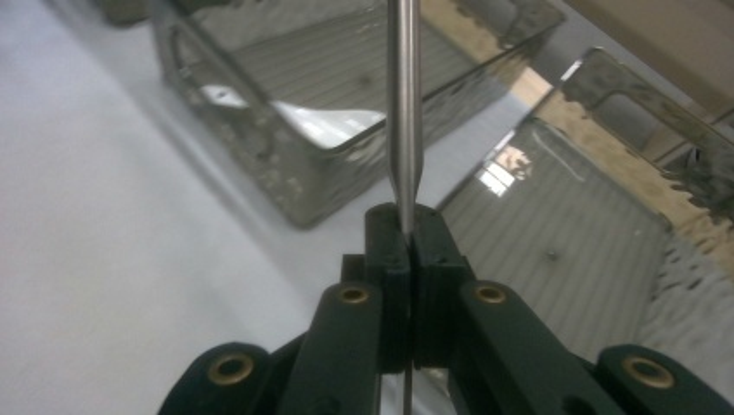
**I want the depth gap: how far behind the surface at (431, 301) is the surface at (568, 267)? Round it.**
19 cm

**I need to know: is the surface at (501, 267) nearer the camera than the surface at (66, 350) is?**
No

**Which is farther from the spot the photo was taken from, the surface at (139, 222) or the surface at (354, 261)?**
The surface at (139, 222)

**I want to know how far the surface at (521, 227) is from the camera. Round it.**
27 cm

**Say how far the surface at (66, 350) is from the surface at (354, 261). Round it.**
16 cm

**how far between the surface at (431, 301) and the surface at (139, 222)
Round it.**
18 cm

